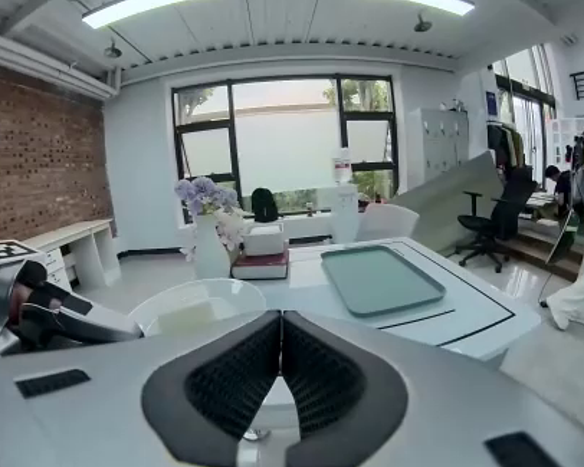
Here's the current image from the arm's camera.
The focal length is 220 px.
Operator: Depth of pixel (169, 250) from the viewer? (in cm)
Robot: About 321.1 cm from the camera.
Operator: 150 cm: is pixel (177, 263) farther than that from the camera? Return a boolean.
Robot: True
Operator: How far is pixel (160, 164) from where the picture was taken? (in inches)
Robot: 112.8 in.
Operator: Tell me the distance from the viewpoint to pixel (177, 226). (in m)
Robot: Close to 3.141 m.
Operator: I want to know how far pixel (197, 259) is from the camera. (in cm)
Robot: Looks like 58.0 cm.
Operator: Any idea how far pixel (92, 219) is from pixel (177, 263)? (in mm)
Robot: 1454 mm or so.
